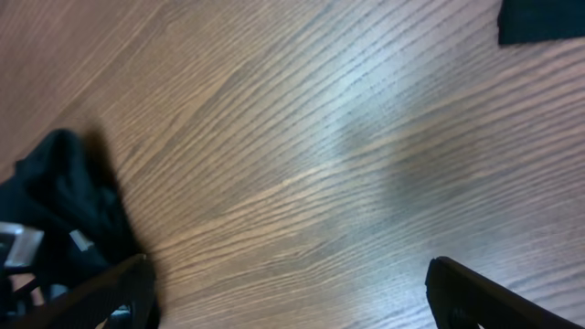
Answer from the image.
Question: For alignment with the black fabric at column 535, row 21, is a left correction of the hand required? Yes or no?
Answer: no

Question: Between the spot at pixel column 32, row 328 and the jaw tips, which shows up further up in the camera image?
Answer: the jaw tips

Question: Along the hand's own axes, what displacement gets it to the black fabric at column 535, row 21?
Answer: 0.175 m to the right, 0.076 m up, 0.163 m forward

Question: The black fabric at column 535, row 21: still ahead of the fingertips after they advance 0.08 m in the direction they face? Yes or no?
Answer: yes

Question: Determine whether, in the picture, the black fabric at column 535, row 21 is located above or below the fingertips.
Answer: above

